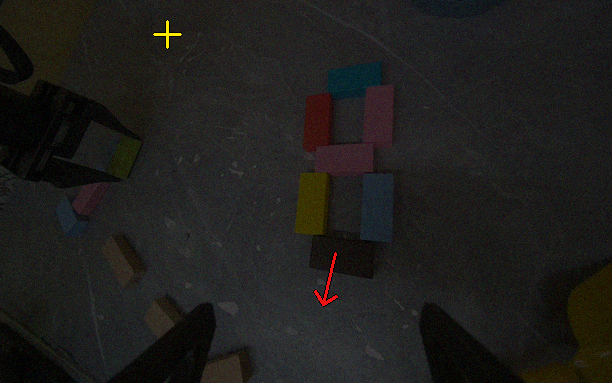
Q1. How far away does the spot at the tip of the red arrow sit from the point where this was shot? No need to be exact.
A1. 0.21 metres

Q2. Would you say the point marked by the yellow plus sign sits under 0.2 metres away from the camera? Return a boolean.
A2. false

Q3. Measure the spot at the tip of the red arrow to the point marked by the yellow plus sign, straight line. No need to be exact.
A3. 0.49 metres

